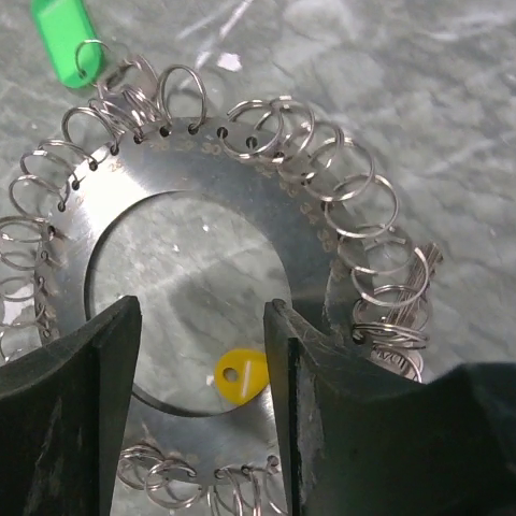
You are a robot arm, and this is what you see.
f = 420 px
Input: After trading the spots of the yellow key seen at (240, 375) and the green key seen at (61, 20), which way would the green key seen at (61, 20) have moved in the picture, right or left?
A) left
B) right
Output: B
Input: To push the yellow key seen at (240, 375) away from the green key seen at (61, 20), should I put my hand on the left or right side of the yellow key seen at (240, 375), as seen from the camera?
A) left
B) right
Output: A
